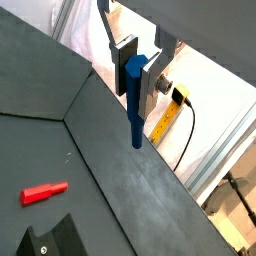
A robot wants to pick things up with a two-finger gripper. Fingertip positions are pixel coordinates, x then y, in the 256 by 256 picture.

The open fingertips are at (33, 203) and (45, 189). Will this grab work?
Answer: No

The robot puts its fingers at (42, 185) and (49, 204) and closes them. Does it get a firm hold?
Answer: Yes

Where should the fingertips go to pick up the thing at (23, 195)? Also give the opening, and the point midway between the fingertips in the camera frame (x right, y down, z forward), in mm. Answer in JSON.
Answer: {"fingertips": [[41, 180], [44, 213]], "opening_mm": 64, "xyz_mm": [-176, 108, 335]}

